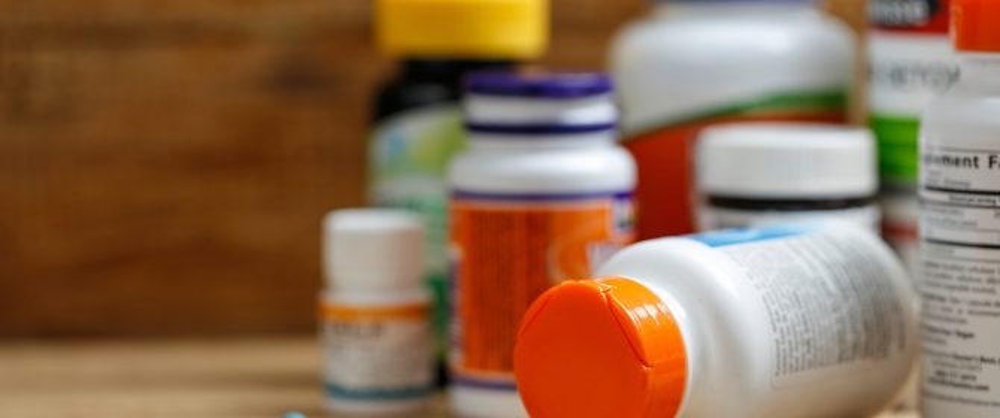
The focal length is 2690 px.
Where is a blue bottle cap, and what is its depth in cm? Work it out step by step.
Location: (539, 84)
Opposite edges: (466, 84), (611, 85)
Span in pixels = √((611 − 466)² + (85 − 84)²) = 145 px
Physical span ≈ 4.0 cm
Distance = focal length × physical span / span in pixels = 2690 × 4.0 / 145 = 74.2 cm
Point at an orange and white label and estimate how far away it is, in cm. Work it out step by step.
Location: (520, 266)
Opposite edges: (451, 362), (596, 193)
Span in pixels = √((596 − 451)² + (362 − 193)²) = 223 px
Physical span ≈ 6.1 cm
Distance = focal length × physical span / span in pixels = 2690 × 6.1 / 223 = 73.6 cm
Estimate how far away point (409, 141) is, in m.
0.797
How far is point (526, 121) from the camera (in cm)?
73.7
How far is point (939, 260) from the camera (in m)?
0.689
